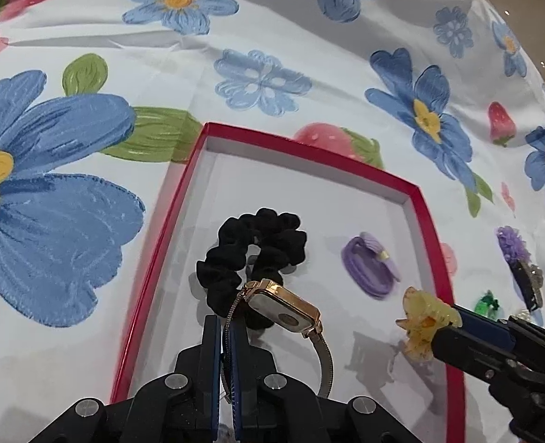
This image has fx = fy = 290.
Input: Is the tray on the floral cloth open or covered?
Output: Open, with no lid
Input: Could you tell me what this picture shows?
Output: A robot gripper holds a gold watch over a white, red-rimmed tray with a black scrunchie and a purple hair tie in it, all on a floral cloth.
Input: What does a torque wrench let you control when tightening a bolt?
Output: It lets you control how much turning force is applied to the bolt.
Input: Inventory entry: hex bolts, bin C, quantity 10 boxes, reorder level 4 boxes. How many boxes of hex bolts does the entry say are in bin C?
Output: The entry lists 10 boxes of hex bolts in bin C.
Input: Who's farther from the camera here, pixel (203, 46) or the red tray located at (431, 243)? Format: JSON
Output: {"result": "pixel (203, 46)"}
